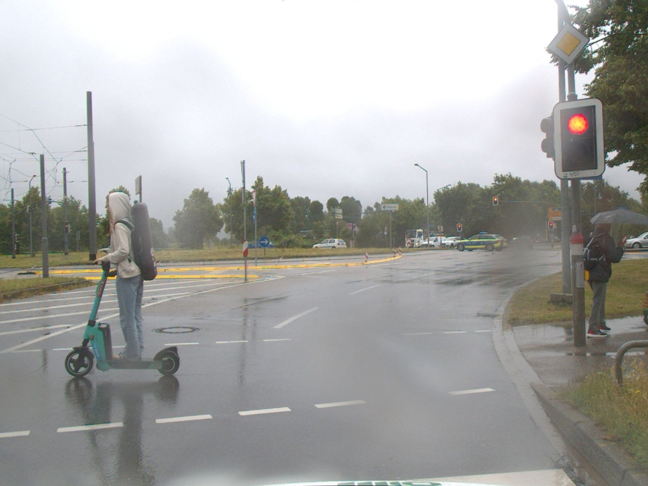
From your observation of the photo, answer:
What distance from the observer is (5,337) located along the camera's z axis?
10.0 m

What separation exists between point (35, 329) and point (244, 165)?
38.0 feet

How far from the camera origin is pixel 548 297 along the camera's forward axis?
14275 millimetres

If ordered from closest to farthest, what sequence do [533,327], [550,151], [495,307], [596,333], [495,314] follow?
[550,151] → [596,333] → [533,327] → [495,314] → [495,307]

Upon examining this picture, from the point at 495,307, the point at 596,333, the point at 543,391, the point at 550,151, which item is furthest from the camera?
the point at 495,307

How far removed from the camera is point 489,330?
10.6 m

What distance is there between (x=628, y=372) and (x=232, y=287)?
13.9 meters

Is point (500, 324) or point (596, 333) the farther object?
point (500, 324)

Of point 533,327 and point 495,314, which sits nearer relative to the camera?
point 533,327

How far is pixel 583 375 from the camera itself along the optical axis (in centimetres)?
571

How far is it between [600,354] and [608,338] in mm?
398

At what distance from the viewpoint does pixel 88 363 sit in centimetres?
704

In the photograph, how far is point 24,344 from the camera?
9.24 metres

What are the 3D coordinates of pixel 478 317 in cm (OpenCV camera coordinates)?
(294, 136, 1236)

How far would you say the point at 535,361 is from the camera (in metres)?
7.98

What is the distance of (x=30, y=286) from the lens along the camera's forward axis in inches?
663

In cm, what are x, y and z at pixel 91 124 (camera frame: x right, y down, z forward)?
(-1233, -599, 3538)

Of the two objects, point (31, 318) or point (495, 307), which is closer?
point (31, 318)

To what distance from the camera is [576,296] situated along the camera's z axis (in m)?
12.4

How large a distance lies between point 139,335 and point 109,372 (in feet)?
1.57

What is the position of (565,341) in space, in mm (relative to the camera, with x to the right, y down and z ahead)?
(3434, 1333, 9154)

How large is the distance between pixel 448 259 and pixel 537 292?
18.1 meters

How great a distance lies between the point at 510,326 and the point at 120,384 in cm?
658
